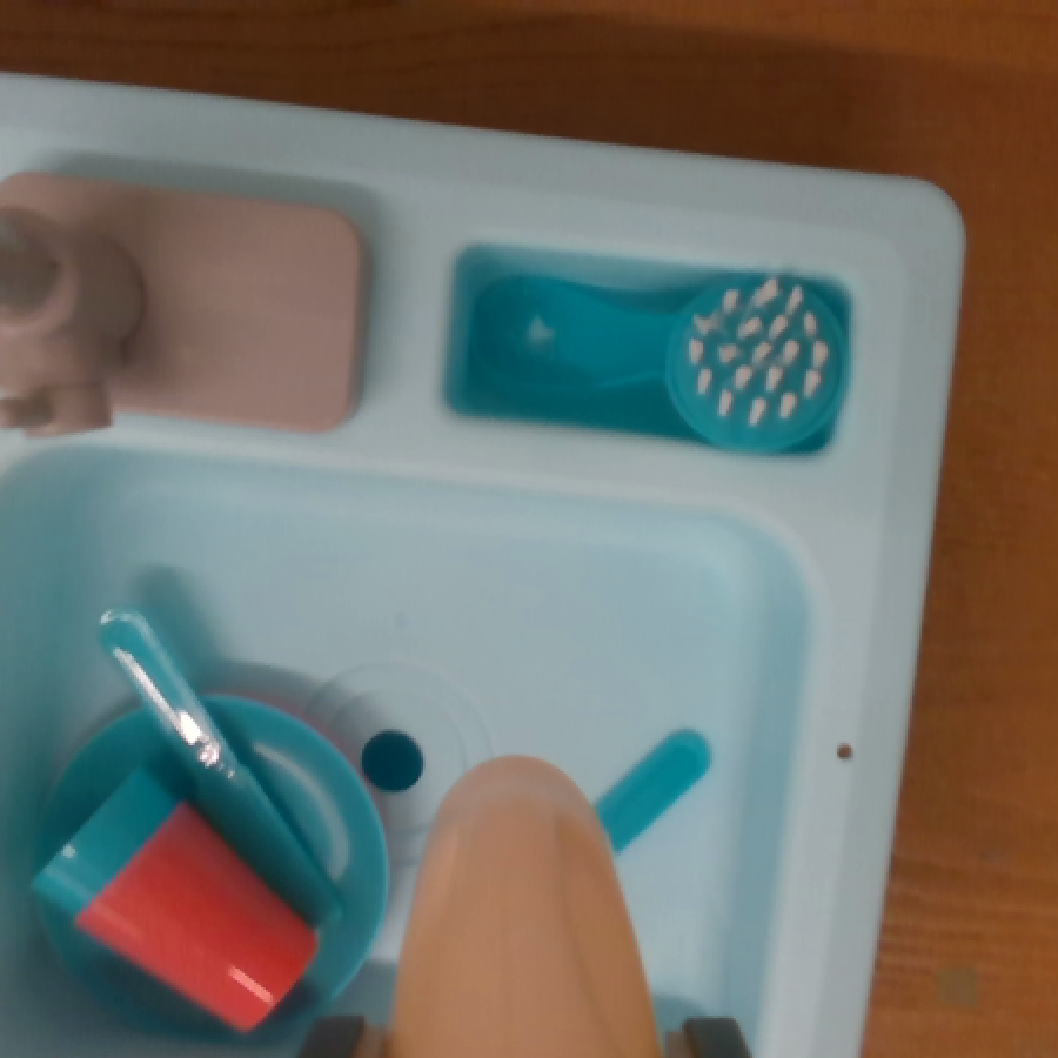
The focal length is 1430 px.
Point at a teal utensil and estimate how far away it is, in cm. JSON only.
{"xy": [751, 358], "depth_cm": 33.0}
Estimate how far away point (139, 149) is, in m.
0.324
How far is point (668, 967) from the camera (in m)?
0.413
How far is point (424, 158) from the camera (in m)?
0.325
